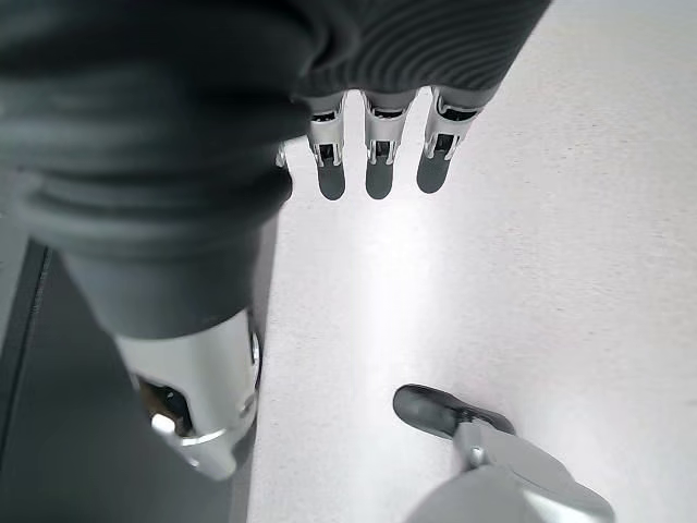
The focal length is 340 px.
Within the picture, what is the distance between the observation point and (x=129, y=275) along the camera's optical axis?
0.058 meters

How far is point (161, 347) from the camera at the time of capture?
0.226 ft

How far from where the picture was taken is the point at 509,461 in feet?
0.881

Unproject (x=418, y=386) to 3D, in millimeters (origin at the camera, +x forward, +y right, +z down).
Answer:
(576, 145, 181)

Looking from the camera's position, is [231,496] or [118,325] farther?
[231,496]

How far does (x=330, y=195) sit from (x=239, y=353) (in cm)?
14.0

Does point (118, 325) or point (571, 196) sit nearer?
point (118, 325)

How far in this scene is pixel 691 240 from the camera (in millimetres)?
527

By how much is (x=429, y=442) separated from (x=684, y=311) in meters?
0.432

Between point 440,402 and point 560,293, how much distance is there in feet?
0.857

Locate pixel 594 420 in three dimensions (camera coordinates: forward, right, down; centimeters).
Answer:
(51.1, 38.9, 21.1)

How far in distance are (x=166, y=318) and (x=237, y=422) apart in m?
0.039

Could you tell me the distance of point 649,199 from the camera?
0.552 meters

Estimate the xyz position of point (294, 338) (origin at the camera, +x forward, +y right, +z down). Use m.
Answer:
(0.644, -0.070, 0.113)

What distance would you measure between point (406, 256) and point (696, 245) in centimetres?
43.7

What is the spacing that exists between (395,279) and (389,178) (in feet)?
1.458

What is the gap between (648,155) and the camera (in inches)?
22.22

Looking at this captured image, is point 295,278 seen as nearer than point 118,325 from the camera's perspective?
No

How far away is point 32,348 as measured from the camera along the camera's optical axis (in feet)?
0.861

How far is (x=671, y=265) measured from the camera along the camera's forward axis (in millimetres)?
527

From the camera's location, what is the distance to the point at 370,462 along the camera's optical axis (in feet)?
1.869
